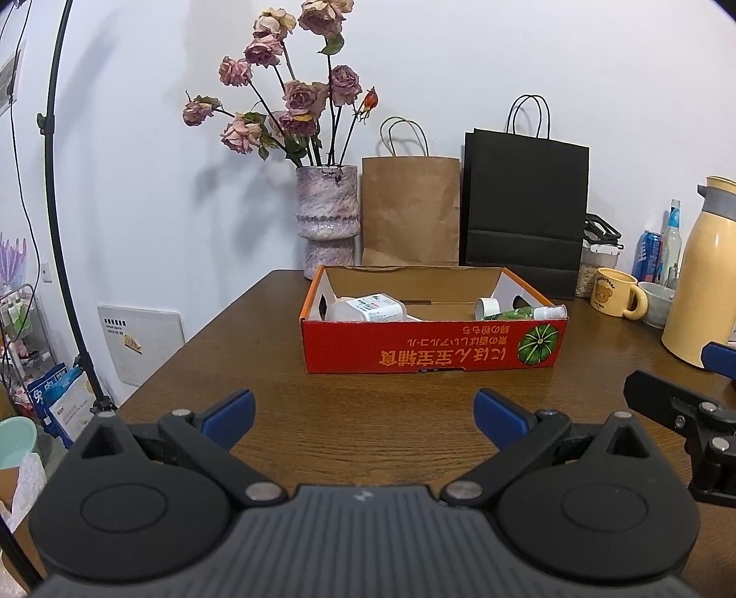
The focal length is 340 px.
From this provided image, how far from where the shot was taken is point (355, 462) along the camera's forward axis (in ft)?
0.901

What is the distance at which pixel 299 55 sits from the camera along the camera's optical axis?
63.2 centimetres

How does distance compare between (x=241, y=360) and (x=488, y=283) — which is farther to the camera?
(x=488, y=283)

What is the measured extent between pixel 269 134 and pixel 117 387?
1199mm

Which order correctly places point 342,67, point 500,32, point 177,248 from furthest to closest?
point 177,248 → point 500,32 → point 342,67

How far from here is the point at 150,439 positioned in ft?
0.255

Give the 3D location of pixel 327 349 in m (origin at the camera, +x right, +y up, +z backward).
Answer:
(-0.043, -0.048, -0.386)

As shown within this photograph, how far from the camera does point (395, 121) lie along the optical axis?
26.42 inches

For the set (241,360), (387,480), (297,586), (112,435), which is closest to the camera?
(297,586)

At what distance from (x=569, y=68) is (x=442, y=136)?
15.00 inches

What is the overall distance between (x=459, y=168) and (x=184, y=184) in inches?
27.40

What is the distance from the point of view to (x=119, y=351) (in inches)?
40.82

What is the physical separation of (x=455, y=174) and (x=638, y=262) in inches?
21.66

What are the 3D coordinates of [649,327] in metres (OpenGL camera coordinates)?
(0.565, -0.041, -0.508)

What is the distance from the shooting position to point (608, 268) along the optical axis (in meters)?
0.612

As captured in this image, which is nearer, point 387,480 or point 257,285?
point 387,480

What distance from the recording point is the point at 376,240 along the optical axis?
2.391 ft

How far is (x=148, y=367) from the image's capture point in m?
1.037

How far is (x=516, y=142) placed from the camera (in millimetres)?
563

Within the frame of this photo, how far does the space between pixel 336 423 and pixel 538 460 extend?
272mm

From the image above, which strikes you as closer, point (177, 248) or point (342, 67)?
point (342, 67)

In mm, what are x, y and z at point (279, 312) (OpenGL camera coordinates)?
(-146, -9, -572)

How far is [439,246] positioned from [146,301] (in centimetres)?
89.7
